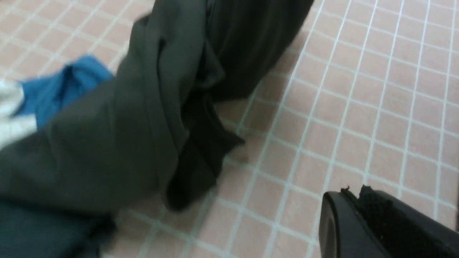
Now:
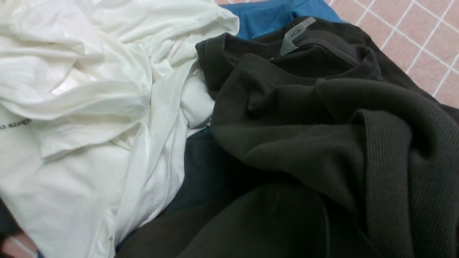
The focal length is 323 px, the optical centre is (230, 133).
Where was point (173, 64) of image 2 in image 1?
out of view
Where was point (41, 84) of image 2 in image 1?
out of view
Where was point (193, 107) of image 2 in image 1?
out of view
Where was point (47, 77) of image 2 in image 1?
out of view
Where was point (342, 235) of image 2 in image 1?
on the gripper
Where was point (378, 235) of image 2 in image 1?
on the gripper
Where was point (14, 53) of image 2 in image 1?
out of view
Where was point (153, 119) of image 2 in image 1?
out of view
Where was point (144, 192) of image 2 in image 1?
out of view
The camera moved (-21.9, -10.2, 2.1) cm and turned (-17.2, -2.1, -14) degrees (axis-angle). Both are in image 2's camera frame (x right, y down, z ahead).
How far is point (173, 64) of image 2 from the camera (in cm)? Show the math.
In image 1: out of view, so can't triangulate
Depth by eye ≈ 33.0 cm
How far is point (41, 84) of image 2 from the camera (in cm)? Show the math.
In image 1: out of view, so can't triangulate
Depth by eye ≈ 27.7 cm
